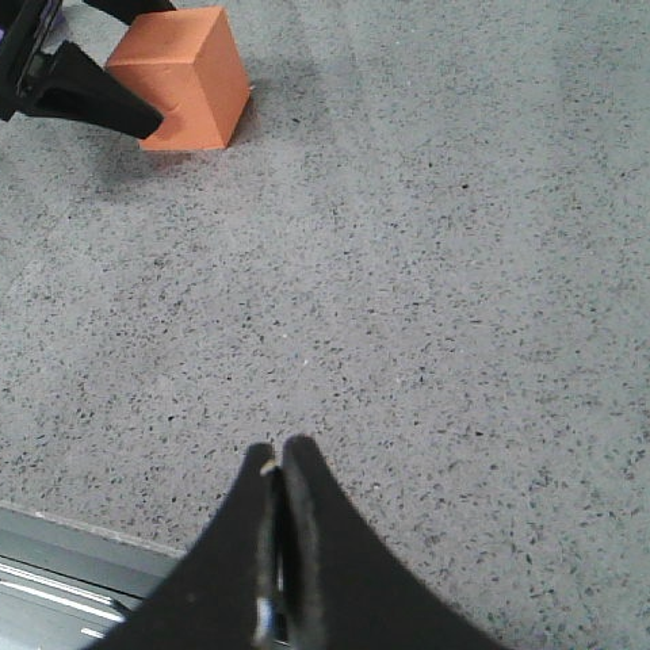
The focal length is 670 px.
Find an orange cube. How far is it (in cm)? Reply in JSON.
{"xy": [176, 60], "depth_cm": 37.8}
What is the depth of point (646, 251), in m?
0.30
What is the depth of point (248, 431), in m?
0.28
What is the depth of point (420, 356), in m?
0.29
